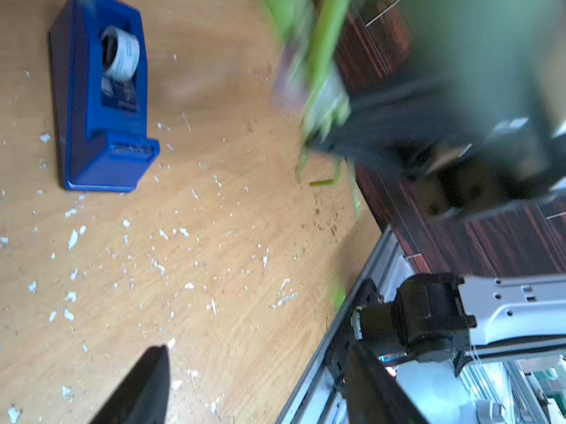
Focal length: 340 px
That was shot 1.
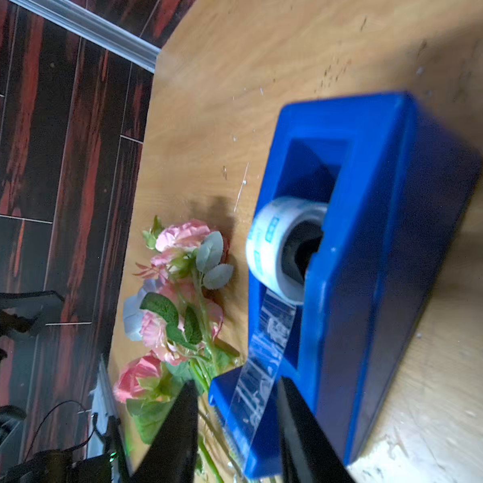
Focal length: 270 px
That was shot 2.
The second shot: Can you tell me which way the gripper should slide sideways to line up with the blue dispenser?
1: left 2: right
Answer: 2
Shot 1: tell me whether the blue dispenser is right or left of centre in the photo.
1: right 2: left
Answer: 2
